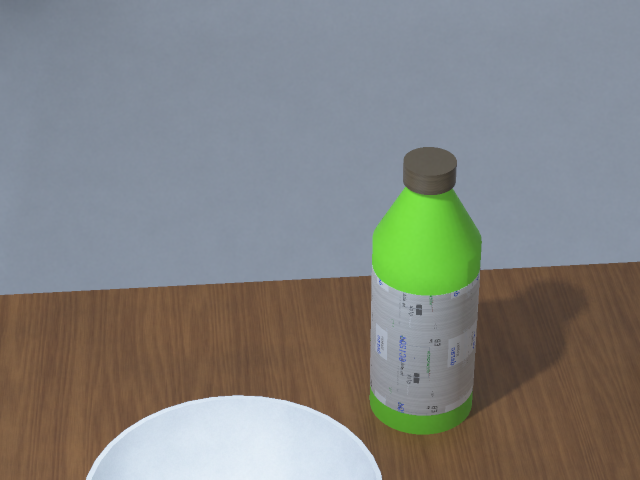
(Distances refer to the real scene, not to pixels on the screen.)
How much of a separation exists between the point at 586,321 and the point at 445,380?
0.153m

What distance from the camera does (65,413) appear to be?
108.2 centimetres

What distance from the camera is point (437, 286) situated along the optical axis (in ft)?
3.289

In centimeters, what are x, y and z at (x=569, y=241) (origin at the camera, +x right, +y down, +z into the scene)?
(38.6, 0.2, 273.7)

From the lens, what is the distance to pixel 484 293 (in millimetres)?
1182

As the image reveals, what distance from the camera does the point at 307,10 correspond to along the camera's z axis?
336.8cm

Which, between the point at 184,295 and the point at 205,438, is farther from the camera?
the point at 184,295

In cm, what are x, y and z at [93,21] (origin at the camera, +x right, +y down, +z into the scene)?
(-42.6, -41.1, 333.3)

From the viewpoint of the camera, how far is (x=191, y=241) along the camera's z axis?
2739 millimetres

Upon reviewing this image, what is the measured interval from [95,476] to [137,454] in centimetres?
3.9

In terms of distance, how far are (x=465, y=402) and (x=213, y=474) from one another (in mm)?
161

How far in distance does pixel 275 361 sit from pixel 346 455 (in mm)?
141

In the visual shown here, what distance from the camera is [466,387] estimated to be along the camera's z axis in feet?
3.482

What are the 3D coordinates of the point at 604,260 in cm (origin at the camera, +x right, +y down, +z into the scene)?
(43.3, 3.1, 269.5)

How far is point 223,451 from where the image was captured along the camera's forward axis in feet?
3.357

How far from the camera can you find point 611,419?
1.076 meters

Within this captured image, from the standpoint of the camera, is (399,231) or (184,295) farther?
(184,295)

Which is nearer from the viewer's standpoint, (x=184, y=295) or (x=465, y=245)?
(x=465, y=245)

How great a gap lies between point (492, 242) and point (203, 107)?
2.043ft

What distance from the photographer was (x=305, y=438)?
3.329ft

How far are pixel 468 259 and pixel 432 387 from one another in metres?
0.088
